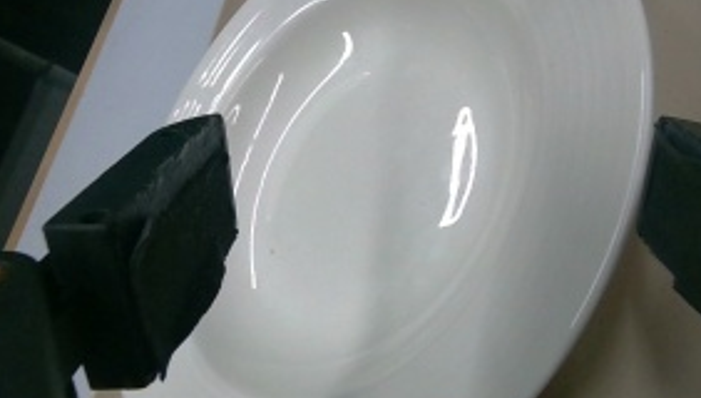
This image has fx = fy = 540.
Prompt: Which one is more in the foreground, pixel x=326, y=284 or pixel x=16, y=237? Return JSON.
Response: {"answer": "pixel x=326, y=284"}

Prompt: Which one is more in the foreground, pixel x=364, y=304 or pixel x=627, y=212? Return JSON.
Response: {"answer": "pixel x=627, y=212"}

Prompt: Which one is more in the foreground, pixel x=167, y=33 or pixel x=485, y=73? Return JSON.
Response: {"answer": "pixel x=485, y=73"}

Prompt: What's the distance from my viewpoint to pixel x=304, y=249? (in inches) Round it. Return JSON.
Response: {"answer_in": 8}

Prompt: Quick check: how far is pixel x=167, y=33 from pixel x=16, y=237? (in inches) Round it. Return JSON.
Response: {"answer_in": 9}

